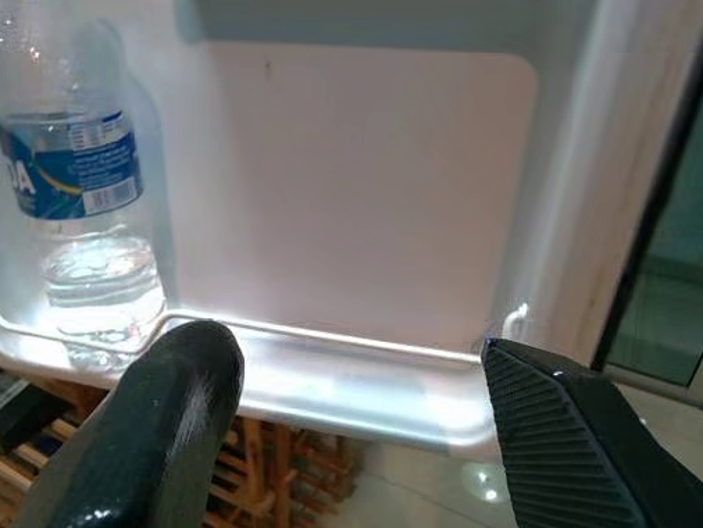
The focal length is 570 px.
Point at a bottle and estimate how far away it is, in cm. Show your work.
Position in the image: (53, 67)
Edge pixels: (7, 166), (136, 145)
Size in the image = sqrt((136 - 7)^2 + (166 - 145)^2) = 131 px
Real size: about 5.9 cm
Depth = focal length * real size / size in the image = 570 * 5.9 / 131 = 25.7 cm
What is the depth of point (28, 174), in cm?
26.0
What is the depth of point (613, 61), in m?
0.192
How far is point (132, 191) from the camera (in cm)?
28.9
